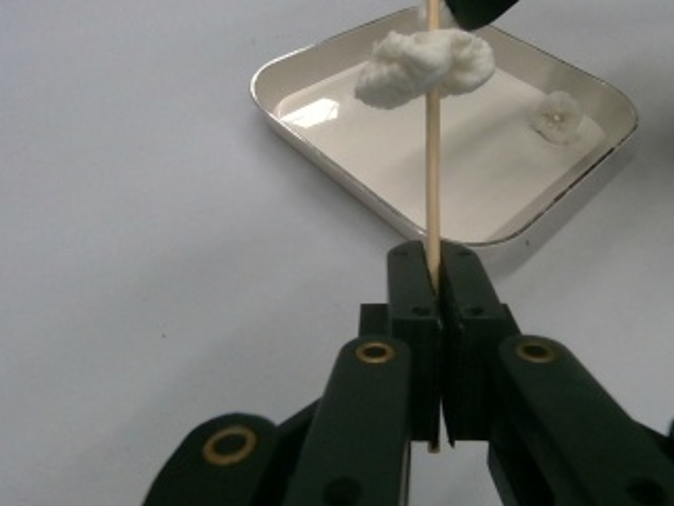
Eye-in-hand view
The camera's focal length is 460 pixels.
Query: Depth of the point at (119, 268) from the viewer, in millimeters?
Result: 178 mm, roughly.
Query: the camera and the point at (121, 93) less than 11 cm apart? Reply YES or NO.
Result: NO
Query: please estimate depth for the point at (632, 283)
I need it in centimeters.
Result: Somewhere near 17.1 cm.
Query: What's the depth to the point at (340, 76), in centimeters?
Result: Its depth is about 25.5 cm.
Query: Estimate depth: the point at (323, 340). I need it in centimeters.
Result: Estimated at 15.8 cm.
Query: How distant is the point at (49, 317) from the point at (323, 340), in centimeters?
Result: Just about 9.4 cm.
